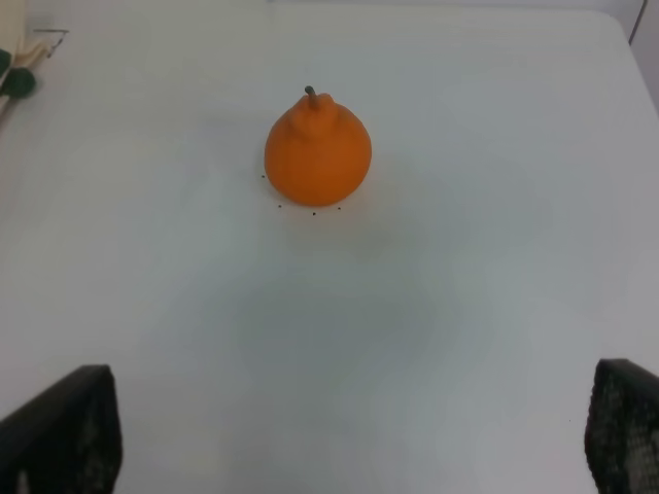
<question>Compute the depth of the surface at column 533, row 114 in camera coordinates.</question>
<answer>0.560 m</answer>
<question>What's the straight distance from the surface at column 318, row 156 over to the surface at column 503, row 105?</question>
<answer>0.216 m</answer>
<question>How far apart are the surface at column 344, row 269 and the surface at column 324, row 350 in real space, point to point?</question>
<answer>0.070 m</answer>
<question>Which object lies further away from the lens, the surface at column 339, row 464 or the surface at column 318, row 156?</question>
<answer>the surface at column 318, row 156</answer>
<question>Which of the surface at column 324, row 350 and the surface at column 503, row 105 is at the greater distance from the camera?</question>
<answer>the surface at column 503, row 105</answer>
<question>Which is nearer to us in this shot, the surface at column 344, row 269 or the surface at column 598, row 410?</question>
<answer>the surface at column 598, row 410</answer>
